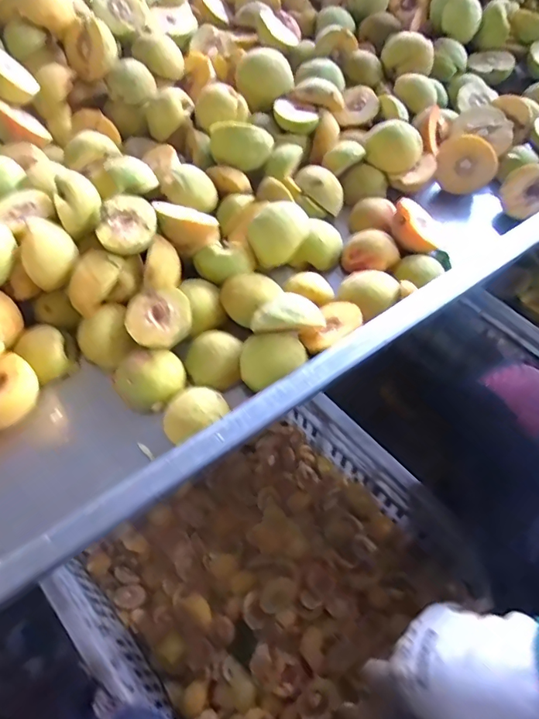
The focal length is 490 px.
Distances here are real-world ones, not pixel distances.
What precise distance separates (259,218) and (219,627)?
1.445 feet

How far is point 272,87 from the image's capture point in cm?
59.9

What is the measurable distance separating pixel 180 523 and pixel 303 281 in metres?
0.35

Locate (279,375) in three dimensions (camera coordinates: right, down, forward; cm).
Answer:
(0.9, 1.4, 43.6)

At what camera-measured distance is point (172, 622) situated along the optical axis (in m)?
0.56

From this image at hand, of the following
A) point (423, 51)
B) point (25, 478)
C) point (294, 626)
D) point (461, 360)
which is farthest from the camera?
point (461, 360)

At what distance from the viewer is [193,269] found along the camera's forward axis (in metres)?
0.49

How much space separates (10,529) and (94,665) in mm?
160

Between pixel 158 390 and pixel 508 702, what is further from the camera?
pixel 158 390

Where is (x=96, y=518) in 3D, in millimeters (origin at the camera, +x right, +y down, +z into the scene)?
(-120, 111, 339)

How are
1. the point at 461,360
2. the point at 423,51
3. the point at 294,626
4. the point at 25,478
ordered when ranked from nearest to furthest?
the point at 25,478, the point at 294,626, the point at 423,51, the point at 461,360

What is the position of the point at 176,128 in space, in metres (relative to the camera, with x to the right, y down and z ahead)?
(-0.110, -0.272, 0.573)

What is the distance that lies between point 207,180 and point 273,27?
0.31 metres

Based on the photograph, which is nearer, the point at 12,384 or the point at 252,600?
the point at 12,384

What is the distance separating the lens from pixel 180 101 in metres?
0.56

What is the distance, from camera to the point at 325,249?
1.685 feet

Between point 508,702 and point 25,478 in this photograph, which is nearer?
point 508,702

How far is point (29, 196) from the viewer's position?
0.48m

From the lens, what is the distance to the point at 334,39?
0.64 meters

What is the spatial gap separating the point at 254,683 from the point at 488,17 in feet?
2.92

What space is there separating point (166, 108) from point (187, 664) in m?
0.63

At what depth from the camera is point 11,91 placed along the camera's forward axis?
0.51m

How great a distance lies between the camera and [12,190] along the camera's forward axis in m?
0.49
